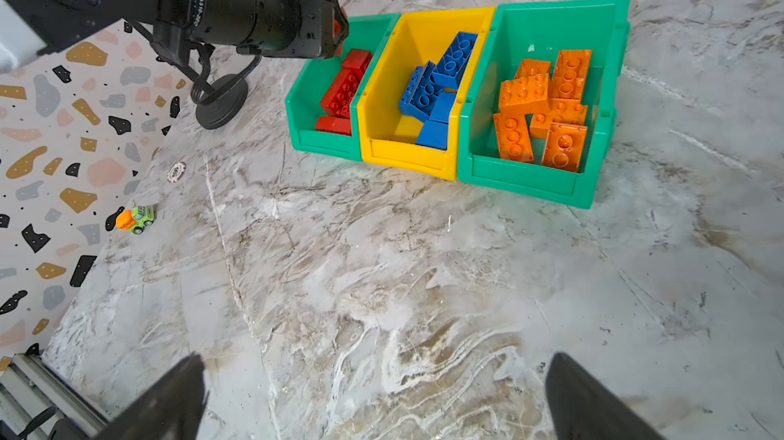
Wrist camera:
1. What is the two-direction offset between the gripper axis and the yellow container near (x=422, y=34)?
right: 5.6 centimeters; up: 4.1 centimeters
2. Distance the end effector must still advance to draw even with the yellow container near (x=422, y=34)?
41.3 centimeters
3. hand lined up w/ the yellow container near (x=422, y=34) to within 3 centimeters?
nope
